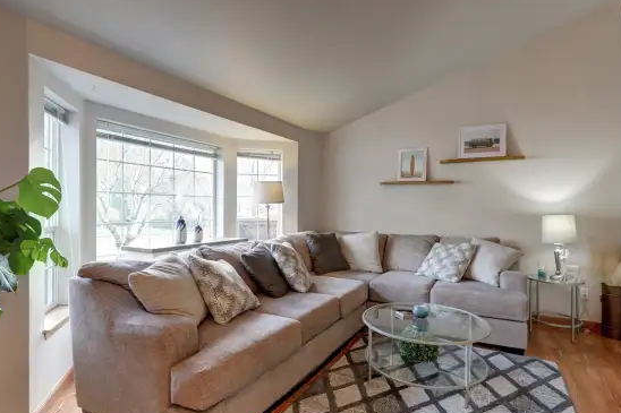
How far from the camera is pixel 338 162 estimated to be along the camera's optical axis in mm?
4842

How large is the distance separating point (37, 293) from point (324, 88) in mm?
2834

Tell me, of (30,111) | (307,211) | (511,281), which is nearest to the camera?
(30,111)

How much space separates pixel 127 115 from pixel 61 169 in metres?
0.69

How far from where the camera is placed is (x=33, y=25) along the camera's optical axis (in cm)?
193

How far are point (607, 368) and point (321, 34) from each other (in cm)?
325

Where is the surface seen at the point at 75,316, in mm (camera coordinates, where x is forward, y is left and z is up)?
(1962, 1277, -601)

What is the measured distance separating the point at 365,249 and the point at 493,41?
7.92 ft

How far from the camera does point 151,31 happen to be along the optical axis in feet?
7.23

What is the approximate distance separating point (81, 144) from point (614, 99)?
468cm

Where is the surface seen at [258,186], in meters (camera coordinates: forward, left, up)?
(3.95, 0.56, 0.22)

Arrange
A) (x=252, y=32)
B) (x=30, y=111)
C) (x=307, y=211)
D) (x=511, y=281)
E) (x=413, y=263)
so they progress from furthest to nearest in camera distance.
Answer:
(x=307, y=211) → (x=413, y=263) → (x=511, y=281) → (x=252, y=32) → (x=30, y=111)

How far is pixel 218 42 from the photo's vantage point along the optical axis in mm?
2481

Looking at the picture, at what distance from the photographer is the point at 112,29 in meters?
2.12

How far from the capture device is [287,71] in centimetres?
313

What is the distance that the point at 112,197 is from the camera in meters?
3.12

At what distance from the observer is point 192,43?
7.95 ft

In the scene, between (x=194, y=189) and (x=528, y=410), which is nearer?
(x=528, y=410)

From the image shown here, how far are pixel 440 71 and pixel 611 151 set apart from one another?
181cm

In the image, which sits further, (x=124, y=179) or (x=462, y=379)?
(x=124, y=179)

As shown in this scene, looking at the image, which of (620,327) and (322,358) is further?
(620,327)

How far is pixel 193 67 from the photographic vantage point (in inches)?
107

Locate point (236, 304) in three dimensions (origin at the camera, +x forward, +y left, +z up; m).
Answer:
(2.28, 0.47, -0.63)
